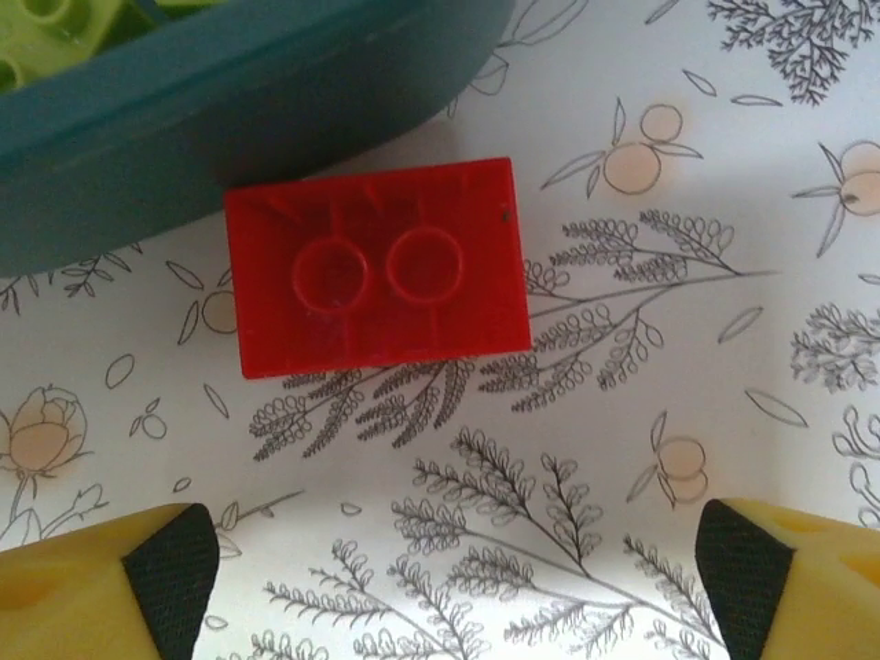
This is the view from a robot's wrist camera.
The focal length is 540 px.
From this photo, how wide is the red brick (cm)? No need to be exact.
3 cm

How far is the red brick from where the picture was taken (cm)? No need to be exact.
9 cm

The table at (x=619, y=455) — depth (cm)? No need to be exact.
11 cm

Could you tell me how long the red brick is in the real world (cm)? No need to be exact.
5 cm

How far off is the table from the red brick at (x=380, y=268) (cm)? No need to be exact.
6 cm

